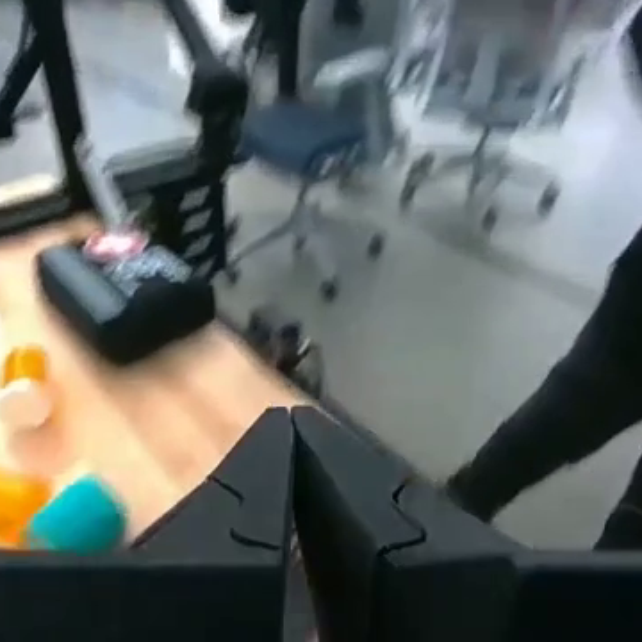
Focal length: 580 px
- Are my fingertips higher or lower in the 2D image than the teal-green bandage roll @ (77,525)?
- In the 2D image, the fingertips appear higher than the teal-green bandage roll @ (77,525).
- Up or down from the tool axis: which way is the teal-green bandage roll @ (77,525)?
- It's down in the gripper's frame.
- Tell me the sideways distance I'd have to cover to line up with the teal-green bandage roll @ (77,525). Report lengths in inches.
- About 4.5 in left.
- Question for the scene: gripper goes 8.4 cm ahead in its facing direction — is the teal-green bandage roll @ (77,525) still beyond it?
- Yes.
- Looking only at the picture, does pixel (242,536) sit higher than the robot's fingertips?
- No.
